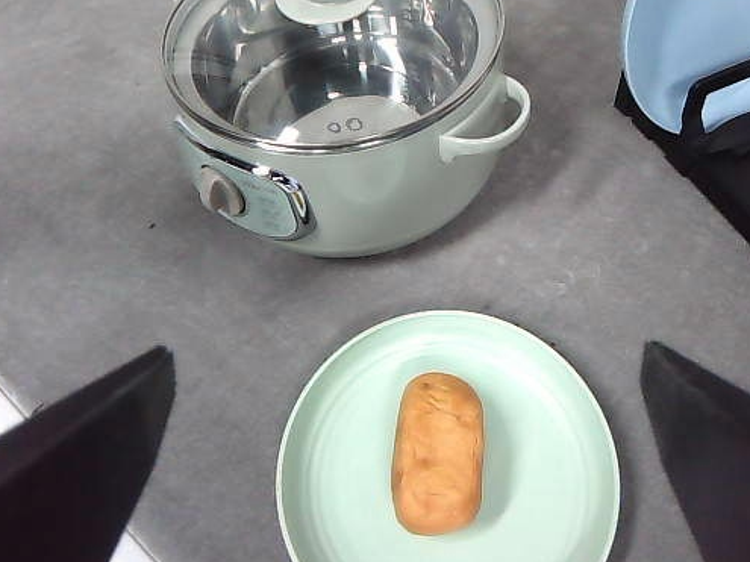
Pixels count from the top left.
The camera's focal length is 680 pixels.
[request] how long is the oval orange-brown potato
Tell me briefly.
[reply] Estimated 8.6cm.
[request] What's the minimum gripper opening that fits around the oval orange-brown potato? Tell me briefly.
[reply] Best guess: 5.0cm.
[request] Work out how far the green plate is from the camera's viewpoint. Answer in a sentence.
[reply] It's roughly 40.9cm from the lens.
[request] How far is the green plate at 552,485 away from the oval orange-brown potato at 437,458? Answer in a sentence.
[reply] My estimate is 8.3cm.
